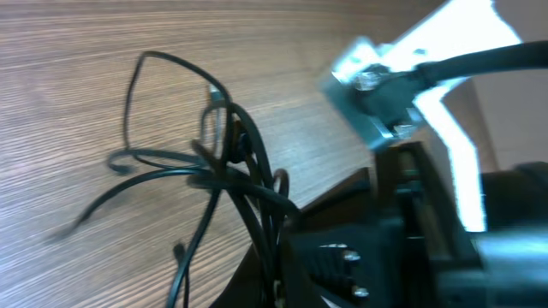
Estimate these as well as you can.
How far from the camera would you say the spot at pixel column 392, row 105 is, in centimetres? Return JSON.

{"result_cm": 9.5}

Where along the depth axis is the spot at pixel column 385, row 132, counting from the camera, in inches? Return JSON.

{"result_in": 3.9}

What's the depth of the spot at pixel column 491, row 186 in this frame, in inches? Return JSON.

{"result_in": 4.3}

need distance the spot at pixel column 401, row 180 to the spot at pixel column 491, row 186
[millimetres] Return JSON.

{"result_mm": 33}

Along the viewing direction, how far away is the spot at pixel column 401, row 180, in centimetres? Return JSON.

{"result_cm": 11.8}

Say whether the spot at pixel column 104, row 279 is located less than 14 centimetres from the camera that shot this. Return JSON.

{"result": false}

